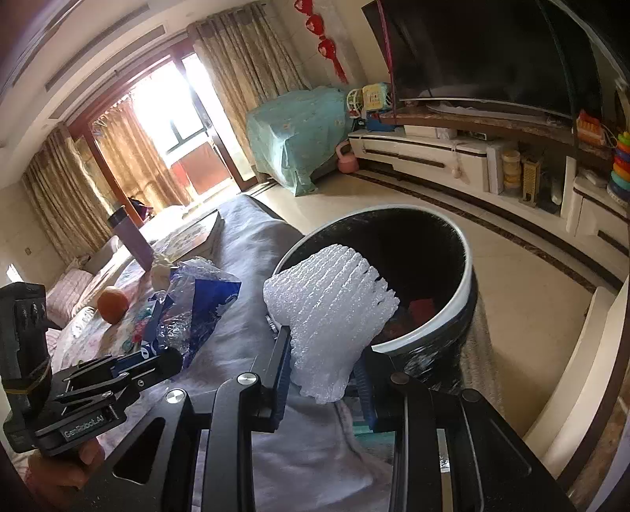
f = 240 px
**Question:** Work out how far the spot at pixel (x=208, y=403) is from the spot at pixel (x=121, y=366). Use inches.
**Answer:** 5.1 in.

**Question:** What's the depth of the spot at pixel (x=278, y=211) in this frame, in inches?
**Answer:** 68.4 in.

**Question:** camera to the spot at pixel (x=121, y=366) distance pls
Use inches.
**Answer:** 4.9 in.

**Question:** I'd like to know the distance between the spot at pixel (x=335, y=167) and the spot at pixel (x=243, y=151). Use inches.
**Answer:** 43.2 in.

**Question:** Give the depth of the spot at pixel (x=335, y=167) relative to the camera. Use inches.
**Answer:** 71.2 in.

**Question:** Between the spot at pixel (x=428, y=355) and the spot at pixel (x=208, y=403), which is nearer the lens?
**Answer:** The spot at pixel (x=208, y=403).

